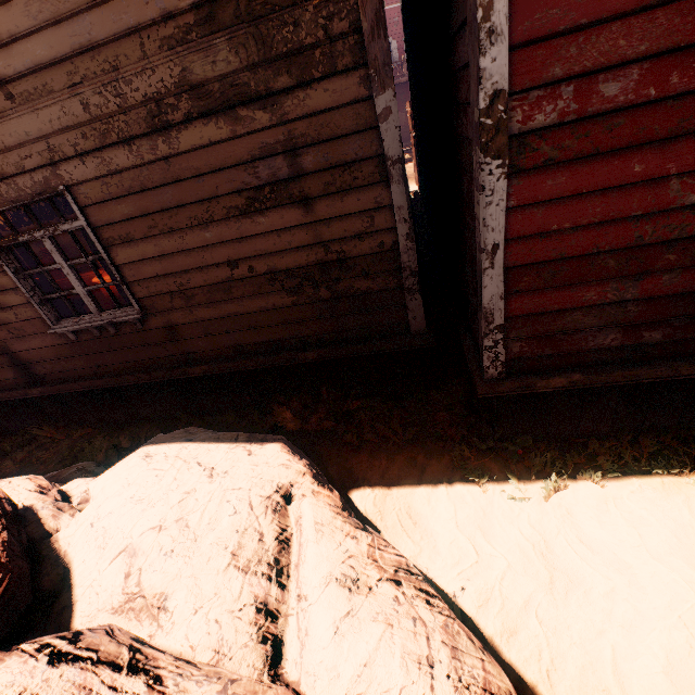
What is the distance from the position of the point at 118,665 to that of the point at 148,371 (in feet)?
12.3

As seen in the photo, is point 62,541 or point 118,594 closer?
point 118,594

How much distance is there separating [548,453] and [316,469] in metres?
2.29

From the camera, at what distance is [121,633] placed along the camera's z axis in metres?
1.89

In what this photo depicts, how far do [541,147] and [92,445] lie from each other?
6.61 metres

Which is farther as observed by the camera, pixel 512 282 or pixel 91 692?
pixel 512 282

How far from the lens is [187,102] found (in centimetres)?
301

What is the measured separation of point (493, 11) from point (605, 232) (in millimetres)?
1502

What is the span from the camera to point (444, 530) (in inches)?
123

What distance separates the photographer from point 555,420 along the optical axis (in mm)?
3498

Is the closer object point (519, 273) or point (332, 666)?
point (332, 666)

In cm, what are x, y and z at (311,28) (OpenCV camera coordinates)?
(-28, -242, 264)

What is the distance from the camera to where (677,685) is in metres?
2.09

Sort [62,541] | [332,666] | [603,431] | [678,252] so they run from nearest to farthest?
1. [332,666]
2. [678,252]
3. [62,541]
4. [603,431]

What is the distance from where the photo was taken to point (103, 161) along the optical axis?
3363 millimetres

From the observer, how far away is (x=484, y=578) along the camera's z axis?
9.06ft

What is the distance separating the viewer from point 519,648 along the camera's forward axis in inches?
93.2

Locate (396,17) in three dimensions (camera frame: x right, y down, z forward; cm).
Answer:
(341, -2275, 2398)

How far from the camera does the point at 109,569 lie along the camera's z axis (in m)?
2.46

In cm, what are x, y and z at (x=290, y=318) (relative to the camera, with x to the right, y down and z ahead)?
(-68, -34, 412)

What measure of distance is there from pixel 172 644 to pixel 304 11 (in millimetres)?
4310

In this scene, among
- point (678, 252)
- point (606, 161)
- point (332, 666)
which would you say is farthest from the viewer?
point (678, 252)

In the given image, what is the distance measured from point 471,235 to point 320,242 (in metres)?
1.47
